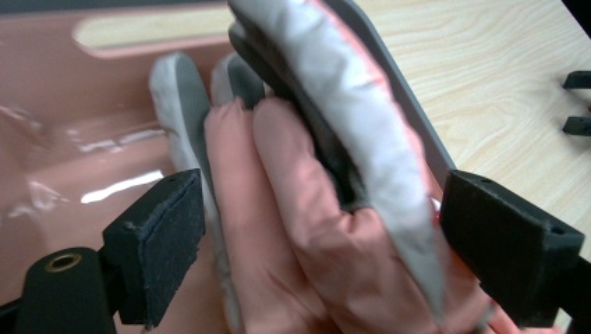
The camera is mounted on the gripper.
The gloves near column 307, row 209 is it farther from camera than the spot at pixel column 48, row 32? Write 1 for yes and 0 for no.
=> 0
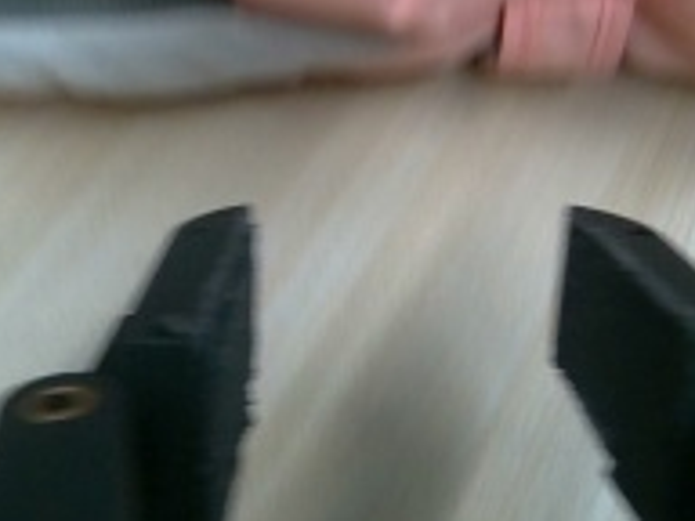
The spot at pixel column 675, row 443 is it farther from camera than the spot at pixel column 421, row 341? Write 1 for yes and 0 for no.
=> 0
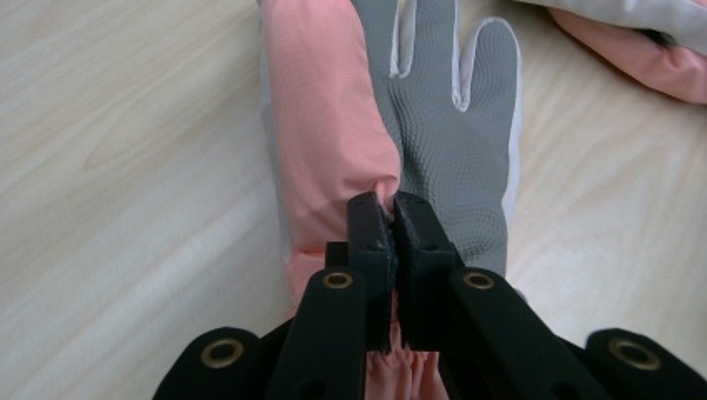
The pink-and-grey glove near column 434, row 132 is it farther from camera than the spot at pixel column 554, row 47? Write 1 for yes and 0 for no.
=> 0
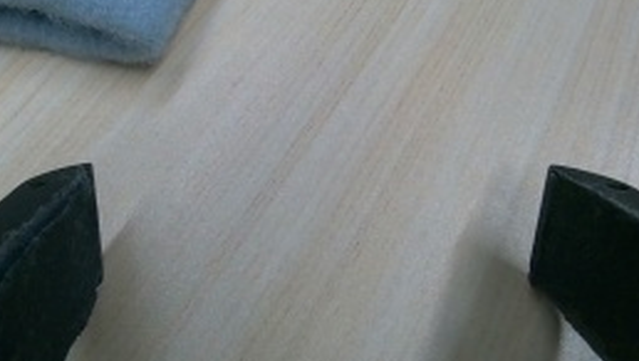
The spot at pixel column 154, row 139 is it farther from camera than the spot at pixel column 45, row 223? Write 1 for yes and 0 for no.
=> 1
